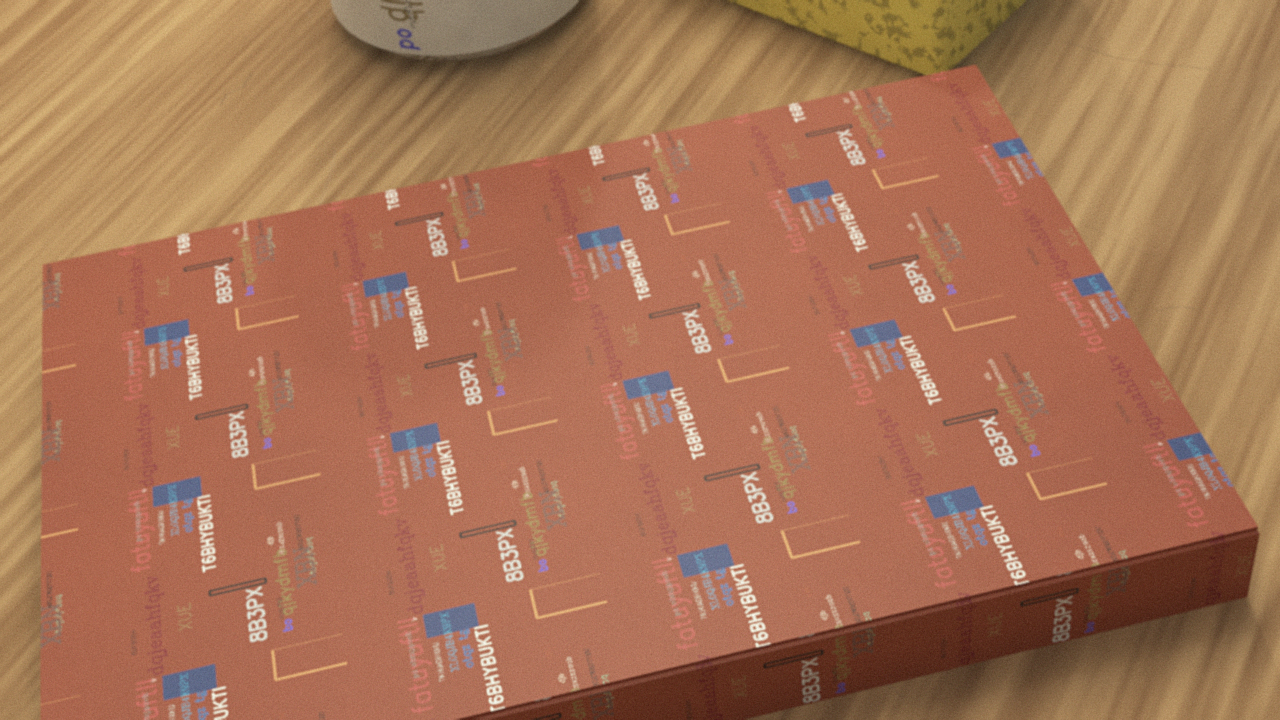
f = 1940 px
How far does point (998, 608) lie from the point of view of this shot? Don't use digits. thirty-eight centimetres
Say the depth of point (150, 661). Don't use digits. thirty-eight centimetres
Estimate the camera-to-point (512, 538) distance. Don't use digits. thirty-nine centimetres
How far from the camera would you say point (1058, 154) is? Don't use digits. fifty centimetres
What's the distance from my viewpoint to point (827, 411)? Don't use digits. forty-one centimetres
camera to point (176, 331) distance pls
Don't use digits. forty-five centimetres
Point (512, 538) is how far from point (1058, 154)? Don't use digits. nineteen centimetres
